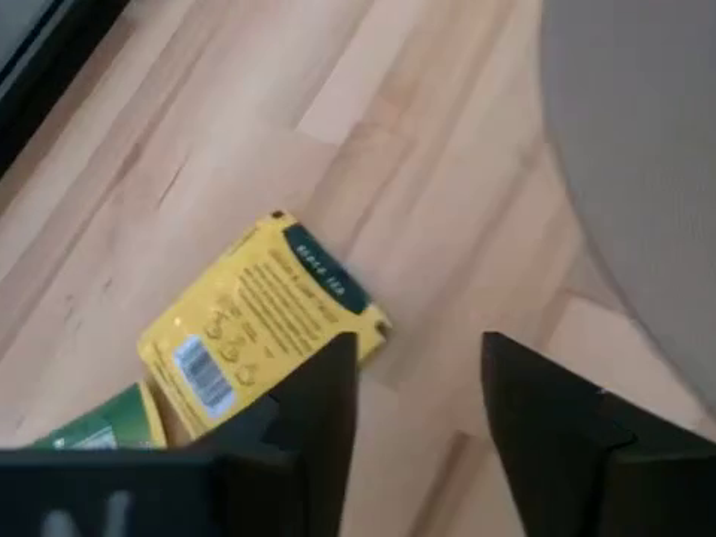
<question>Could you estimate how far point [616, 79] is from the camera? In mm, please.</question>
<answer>Close to 155 millimetres.</answer>
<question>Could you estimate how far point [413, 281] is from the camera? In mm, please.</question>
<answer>Close to 157 millimetres.</answer>
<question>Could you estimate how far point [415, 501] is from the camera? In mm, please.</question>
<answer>Close to 136 millimetres.</answer>
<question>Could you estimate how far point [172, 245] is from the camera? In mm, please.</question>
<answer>Close to 191 millimetres.</answer>
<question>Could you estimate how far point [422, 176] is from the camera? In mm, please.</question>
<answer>Close to 168 millimetres.</answer>
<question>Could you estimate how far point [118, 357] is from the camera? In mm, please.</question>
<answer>Close to 181 millimetres.</answer>
